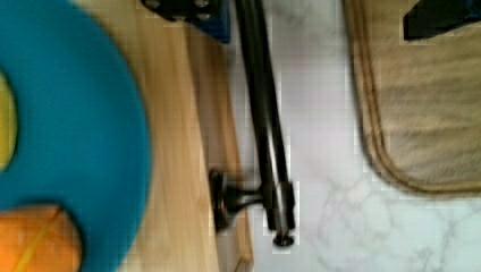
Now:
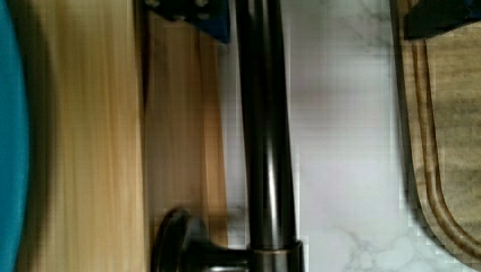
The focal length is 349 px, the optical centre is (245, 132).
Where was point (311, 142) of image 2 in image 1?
[297, 121]
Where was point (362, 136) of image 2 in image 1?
[331, 114]
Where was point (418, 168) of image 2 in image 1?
[368, 132]
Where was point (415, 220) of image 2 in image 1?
[370, 167]
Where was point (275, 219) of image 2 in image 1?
[274, 165]
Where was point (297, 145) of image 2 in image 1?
[288, 124]
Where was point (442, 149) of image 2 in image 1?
[383, 118]
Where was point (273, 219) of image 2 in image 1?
[273, 165]
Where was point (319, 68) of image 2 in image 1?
[298, 69]
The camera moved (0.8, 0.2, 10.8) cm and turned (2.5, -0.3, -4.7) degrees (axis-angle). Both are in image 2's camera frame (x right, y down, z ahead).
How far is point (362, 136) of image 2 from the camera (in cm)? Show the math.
Match in image 1: (331, 114)
Lens distortion: small
With the camera's turn undone = (331, 114) rotated by (-2.5, 0.3, 4.7) degrees = (333, 136)
Disparity in x = 333 - 362 = -29 px
Pixels from centre = 333 - 245 = 88 px
Depth = (focal length · move right - pixels from centre · move ahead) / disparity = (349 · 0.8 - 88 · 10.8) / (-29) = (279.2 - 950.4) / (-29) = -671.2 / (-29) = 23.1 cm
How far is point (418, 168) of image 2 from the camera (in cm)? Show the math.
Match in image 1: (368, 132)
Lens distortion: small
With the camera's turn undone = (368, 132) rotated by (-2.5, 0.3, 4.7) degrees = (369, 157)
Disparity in x = 369 - 418 = -49 px
Pixels from centre = 369 - 245 = 124 px
Depth = (focal length · move right - pixels from centre · move ahead) / disparity = (349 · 0.8 - 124 · 10.8) / (-49) = (279.2 - 1339.2) / (-49) = -1060 / (-49) = 21.6 cm
